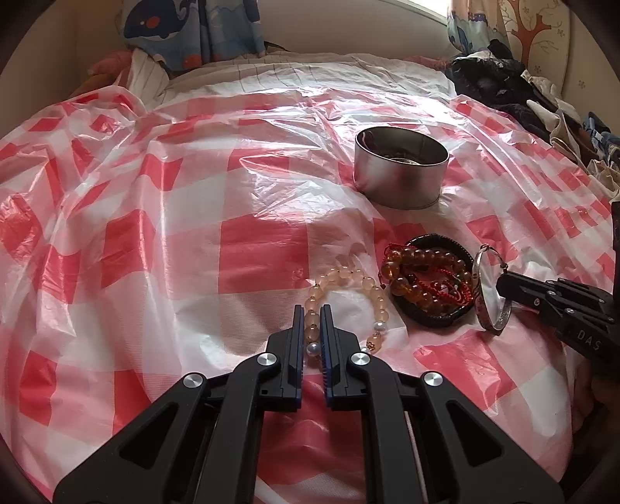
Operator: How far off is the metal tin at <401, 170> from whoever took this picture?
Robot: 0.185 m
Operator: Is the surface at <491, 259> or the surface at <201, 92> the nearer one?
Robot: The surface at <491, 259>
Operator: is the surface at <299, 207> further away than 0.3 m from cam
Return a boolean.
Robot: False
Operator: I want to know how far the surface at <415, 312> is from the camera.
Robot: 0.136 m
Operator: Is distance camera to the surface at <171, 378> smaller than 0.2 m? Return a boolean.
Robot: True
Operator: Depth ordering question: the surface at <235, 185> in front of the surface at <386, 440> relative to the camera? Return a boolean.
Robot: False
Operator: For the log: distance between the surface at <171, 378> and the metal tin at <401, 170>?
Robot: 0.215 m
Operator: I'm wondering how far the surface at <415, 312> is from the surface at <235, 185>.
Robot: 0.159 m
